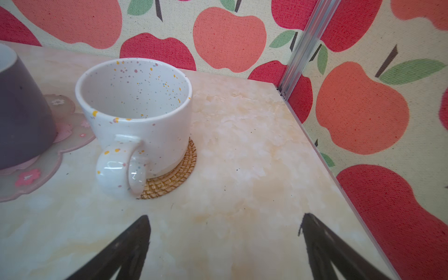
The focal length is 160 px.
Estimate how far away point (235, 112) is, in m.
0.32
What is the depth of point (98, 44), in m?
0.37
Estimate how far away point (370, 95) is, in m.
0.28
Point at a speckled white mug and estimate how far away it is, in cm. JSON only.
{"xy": [134, 94], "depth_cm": 18.2}
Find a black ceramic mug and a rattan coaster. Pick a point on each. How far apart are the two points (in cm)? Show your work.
Black ceramic mug: at (38, 125), depth ≈ 16.5 cm
Rattan coaster: at (161, 185), depth ≈ 18.1 cm
Difference in the image plane ≈ 13.8 cm
Depth difference = 18.1 - 16.5 = 1.6 cm
Distance = √(difference in the image plane² + depth difference²) = √(13.8² + 1.6²) = 13.9 cm
